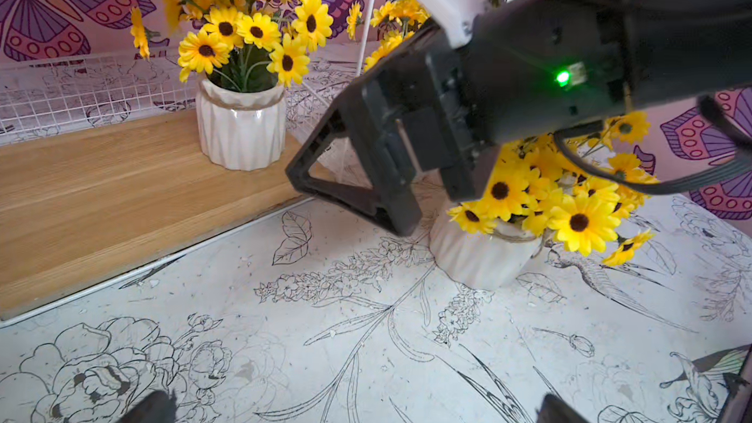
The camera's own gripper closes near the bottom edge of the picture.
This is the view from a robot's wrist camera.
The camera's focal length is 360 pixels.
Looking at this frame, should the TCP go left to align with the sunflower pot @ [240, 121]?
Yep
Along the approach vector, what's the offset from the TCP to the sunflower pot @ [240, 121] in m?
Approximately 0.279 m
